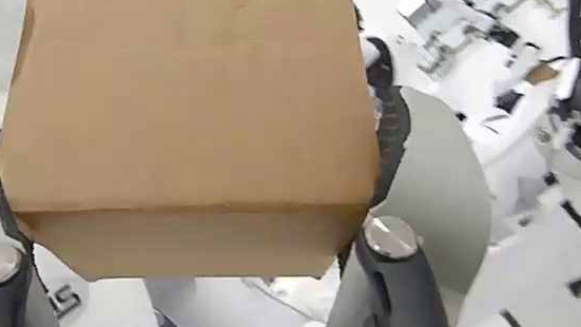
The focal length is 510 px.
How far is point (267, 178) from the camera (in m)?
0.10
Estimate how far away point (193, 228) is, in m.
0.11
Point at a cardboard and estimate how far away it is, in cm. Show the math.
Pixel: (189, 117)
Endpoints: (6, 108), (369, 95)
Apparent size = sqrt((369 - 6)**2 + (108 - 95)**2) = 363 px
True size ~ 7.7 cm
Depth = focal length * true size / apparent size = 510 * 7.7 / 363 = 10.8 cm
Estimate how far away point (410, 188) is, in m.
0.09
